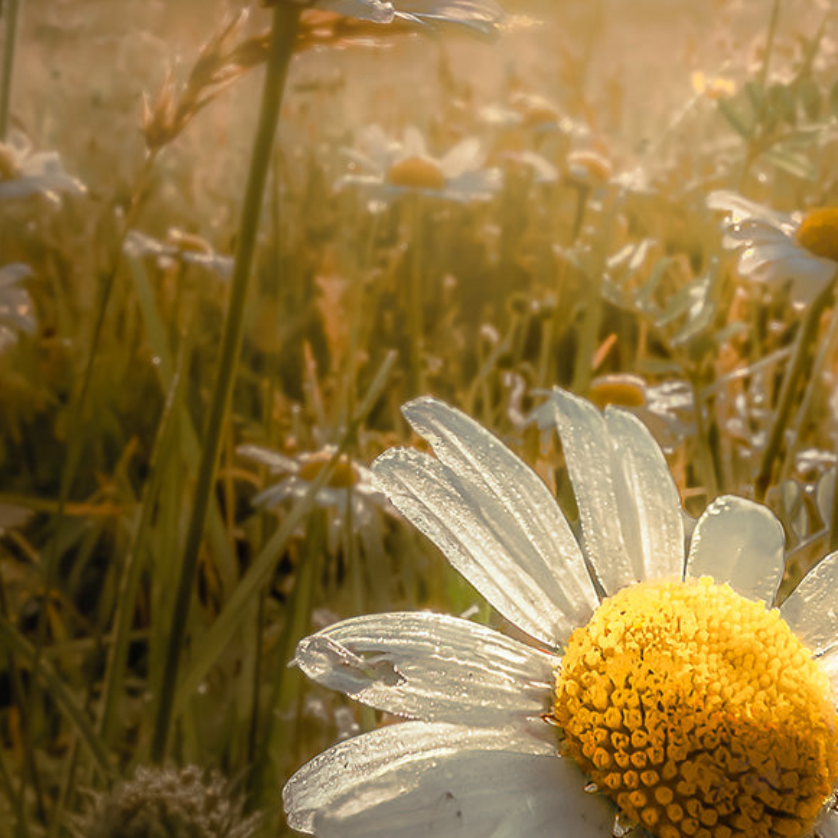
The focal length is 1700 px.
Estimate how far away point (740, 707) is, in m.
0.095
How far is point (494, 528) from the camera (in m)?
0.101
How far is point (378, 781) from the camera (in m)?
0.085
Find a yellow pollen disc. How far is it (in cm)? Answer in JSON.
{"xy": [700, 716], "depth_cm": 9.4}
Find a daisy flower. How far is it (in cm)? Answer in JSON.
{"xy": [693, 794], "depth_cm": 9.3}
